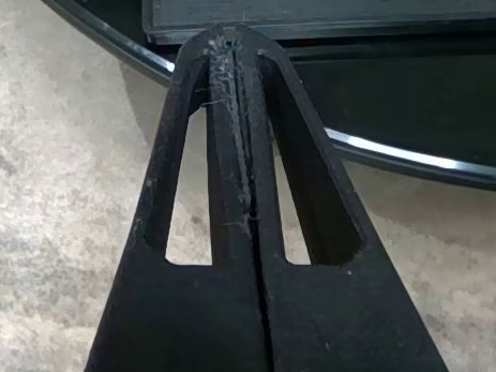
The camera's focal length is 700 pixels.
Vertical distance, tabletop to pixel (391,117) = 0.0 centimeters
